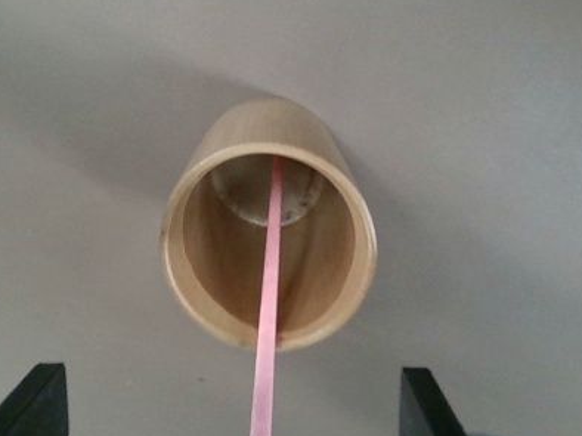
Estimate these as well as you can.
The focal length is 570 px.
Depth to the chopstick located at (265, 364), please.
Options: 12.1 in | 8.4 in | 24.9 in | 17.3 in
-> 8.4 in
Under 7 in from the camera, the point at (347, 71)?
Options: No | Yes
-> No
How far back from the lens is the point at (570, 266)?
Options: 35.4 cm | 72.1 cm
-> 35.4 cm
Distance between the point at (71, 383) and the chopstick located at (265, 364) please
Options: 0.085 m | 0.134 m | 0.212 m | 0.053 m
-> 0.212 m
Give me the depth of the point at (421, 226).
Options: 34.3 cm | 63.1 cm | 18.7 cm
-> 34.3 cm
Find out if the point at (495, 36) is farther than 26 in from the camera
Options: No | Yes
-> No
